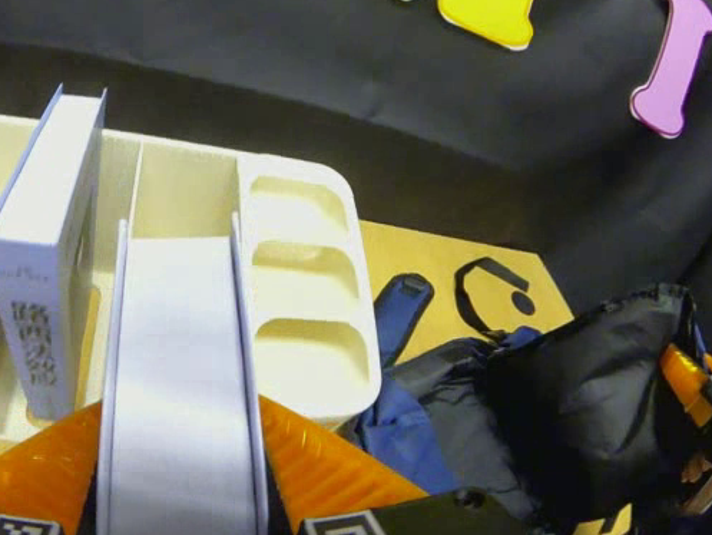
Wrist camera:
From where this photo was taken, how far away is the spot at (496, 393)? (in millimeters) The depth is 513 mm.
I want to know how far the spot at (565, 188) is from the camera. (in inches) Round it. I'd estimate 28 in.
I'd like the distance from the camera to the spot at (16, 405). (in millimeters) Maybe 271 mm.
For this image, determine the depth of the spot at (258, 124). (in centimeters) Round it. About 52 cm from the camera.
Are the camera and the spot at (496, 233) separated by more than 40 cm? yes
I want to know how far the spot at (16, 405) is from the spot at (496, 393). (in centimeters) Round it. Around 50 cm, point to point.
